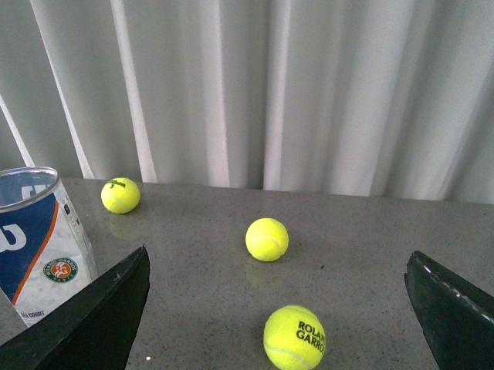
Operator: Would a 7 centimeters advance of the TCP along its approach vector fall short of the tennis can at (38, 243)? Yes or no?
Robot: yes
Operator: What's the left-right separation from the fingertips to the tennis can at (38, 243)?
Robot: 18.6 centimeters left
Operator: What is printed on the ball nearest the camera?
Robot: It has dark lettering that appears to read "Roland Garros".
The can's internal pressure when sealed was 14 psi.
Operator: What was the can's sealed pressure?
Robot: The can's sealed pressure was 14 psi.
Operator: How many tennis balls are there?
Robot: There are three tennis balls.
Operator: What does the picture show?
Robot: Yellow-green tennis balls and a blue and white can sit on a dark grey surface in front of a pale curtain, with dark gripper fingers at the edges.
